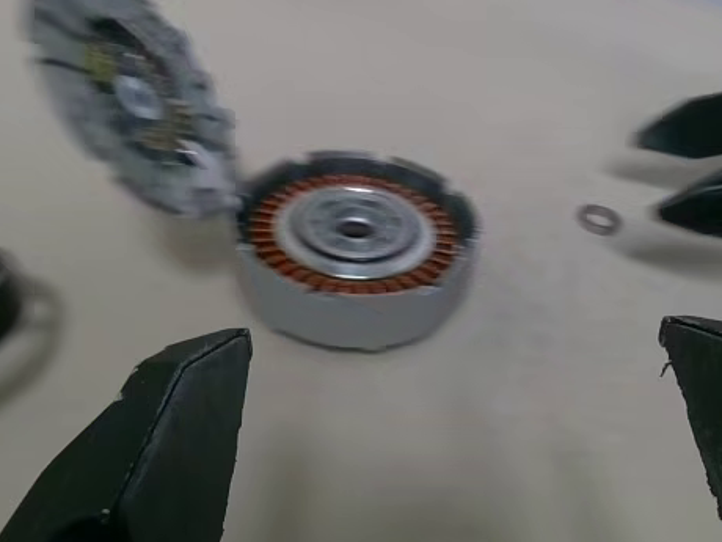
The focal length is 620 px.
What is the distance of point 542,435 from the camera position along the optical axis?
0.613 ft

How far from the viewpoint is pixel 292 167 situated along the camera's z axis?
0.243 metres

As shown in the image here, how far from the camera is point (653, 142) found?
288 millimetres

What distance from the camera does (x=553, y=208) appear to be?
0.281m

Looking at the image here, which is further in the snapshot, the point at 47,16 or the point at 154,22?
the point at 154,22

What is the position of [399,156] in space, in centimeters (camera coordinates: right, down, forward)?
(1.9, -5.5, 30.0)

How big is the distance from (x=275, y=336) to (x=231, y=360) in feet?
0.372

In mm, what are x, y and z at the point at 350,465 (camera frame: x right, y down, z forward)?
(-3, 54, 172)

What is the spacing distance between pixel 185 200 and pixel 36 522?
146 mm

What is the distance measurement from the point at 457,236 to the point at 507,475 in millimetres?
84

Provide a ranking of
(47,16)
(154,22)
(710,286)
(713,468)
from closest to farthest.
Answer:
(713,468) < (47,16) < (154,22) < (710,286)

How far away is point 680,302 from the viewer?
240mm

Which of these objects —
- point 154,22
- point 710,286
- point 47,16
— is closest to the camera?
point 47,16

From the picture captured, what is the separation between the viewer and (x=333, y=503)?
0.163 meters

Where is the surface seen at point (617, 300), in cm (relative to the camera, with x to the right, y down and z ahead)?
(10.0, 1.2, 23.7)

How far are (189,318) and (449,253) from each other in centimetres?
9.0

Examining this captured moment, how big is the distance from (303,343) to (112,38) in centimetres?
11.1

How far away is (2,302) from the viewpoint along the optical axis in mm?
170

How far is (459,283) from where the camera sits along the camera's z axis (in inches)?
8.36

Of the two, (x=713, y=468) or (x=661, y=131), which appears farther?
(x=661, y=131)

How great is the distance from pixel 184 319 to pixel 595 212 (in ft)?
0.617

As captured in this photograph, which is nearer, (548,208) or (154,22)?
(154,22)

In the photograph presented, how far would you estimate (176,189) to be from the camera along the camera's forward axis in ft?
0.636
